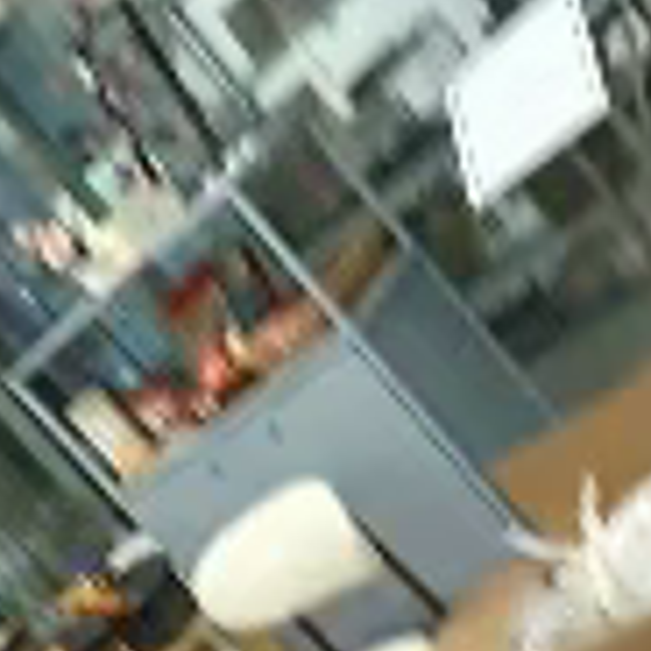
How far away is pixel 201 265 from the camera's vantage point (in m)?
3.110

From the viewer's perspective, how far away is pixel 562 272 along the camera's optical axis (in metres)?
3.392

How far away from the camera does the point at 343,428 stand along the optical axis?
2.769m

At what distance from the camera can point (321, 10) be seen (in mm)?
3510

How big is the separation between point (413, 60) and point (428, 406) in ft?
3.363

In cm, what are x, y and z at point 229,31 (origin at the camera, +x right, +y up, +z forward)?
(-20.4, 60.3, 351.5)

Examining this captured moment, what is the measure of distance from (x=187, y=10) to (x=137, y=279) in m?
0.667

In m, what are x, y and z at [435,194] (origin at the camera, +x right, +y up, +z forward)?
(0.215, 0.256, 3.393)

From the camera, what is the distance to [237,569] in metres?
2.606

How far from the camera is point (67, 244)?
127.40 inches

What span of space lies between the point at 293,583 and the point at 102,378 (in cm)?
84.1

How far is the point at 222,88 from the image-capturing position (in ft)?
11.466

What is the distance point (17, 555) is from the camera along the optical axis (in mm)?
3682

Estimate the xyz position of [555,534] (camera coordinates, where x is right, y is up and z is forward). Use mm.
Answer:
(347, -315, 2491)

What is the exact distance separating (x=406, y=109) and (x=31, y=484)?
3.757 ft

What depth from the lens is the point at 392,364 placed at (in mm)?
2718

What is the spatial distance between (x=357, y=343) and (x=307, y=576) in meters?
0.399

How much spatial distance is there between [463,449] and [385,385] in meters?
0.165
